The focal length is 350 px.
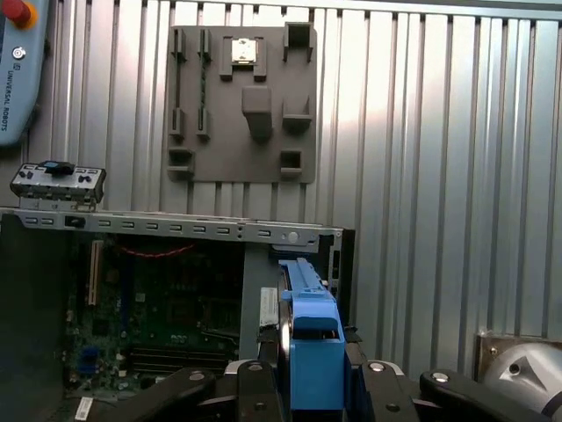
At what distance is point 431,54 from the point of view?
0.494 meters

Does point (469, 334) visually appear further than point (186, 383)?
Yes

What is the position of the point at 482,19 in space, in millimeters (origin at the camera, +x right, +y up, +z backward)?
(290, 281, -494)

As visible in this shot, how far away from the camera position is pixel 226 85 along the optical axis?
19.08 inches

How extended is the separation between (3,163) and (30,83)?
0.123 meters

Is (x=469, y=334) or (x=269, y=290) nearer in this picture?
(x=269, y=290)

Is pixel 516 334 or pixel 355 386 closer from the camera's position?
pixel 355 386

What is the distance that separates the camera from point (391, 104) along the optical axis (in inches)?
19.45

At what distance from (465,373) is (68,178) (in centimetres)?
57.1

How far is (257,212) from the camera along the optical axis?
1.613ft

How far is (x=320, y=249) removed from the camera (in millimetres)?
328

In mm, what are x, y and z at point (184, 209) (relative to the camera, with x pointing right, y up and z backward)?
(-136, 8, -491)

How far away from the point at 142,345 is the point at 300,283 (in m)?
0.385

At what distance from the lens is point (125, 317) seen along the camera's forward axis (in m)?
0.473

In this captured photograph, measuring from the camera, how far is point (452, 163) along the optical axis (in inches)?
19.41

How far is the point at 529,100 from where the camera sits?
49.4 centimetres

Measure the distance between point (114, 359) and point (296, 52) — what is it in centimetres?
49.5
